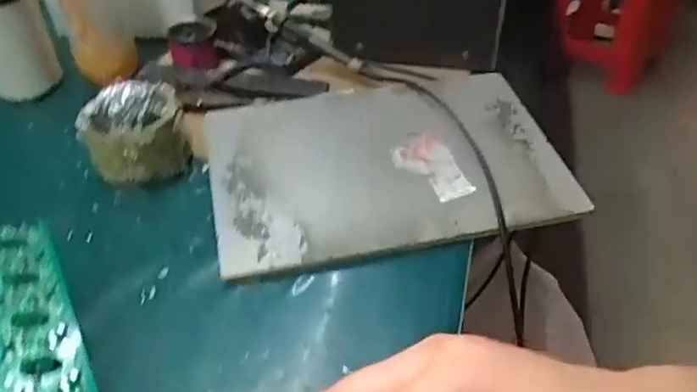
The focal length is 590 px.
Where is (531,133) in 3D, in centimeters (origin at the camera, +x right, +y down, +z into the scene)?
(16.5, -5.6, 53.8)

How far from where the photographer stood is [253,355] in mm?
392

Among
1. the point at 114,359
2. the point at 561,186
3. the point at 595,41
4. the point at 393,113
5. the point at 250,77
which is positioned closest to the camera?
the point at 114,359

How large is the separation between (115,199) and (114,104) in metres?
0.082

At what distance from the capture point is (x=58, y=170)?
573mm

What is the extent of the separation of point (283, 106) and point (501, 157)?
0.210 metres

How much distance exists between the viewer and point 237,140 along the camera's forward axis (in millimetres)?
532

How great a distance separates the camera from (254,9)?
683mm

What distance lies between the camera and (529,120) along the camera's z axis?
0.558m

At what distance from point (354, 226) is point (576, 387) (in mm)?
263

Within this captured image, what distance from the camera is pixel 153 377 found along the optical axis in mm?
384

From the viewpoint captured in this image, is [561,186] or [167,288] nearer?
[167,288]

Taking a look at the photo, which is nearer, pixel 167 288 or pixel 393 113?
pixel 167 288

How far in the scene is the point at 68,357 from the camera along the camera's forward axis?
0.324 metres

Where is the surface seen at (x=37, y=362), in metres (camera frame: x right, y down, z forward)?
(-0.166, 0.089, 0.318)

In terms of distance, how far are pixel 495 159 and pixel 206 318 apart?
0.273 meters

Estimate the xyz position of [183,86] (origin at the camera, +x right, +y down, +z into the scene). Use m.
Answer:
(-0.174, -0.115, 0.626)

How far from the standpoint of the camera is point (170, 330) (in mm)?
412

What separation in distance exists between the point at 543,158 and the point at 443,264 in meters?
0.140

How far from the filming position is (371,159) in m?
0.518

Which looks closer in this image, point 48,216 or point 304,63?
point 48,216

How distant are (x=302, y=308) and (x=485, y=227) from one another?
158 millimetres

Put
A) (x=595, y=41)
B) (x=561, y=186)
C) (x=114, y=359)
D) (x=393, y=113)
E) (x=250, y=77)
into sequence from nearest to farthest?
(x=114, y=359) < (x=561, y=186) < (x=393, y=113) < (x=250, y=77) < (x=595, y=41)
